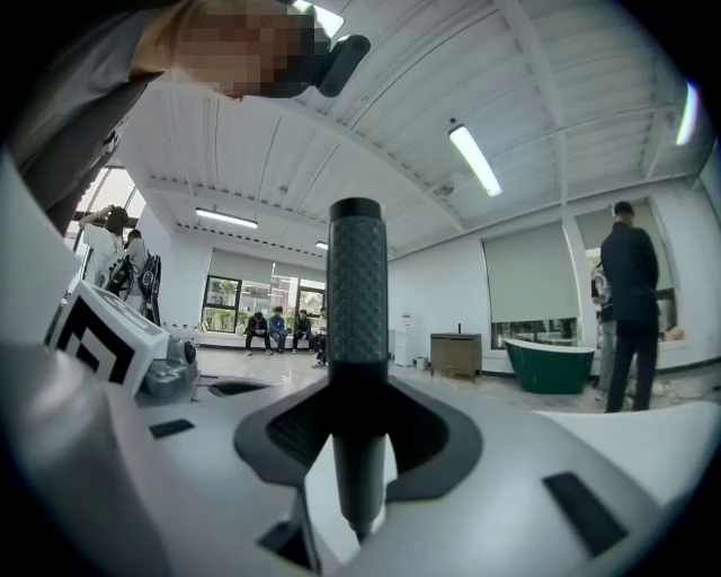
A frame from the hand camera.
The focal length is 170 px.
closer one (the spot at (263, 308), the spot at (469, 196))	The spot at (469, 196)
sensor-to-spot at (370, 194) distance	243 centimetres
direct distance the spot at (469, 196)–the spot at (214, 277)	569 centimetres
